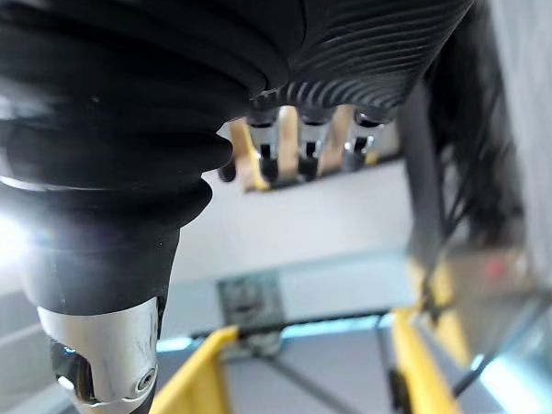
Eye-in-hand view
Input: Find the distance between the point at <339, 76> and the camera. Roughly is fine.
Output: Approximately 10cm.
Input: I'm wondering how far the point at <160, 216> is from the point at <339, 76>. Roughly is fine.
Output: About 7cm.
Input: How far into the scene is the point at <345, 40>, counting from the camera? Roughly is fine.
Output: Depth: 8cm.
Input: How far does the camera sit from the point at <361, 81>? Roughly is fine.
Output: Estimated at 10cm.
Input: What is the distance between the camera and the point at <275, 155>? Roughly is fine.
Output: Roughly 17cm.
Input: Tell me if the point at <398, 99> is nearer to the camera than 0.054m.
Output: no
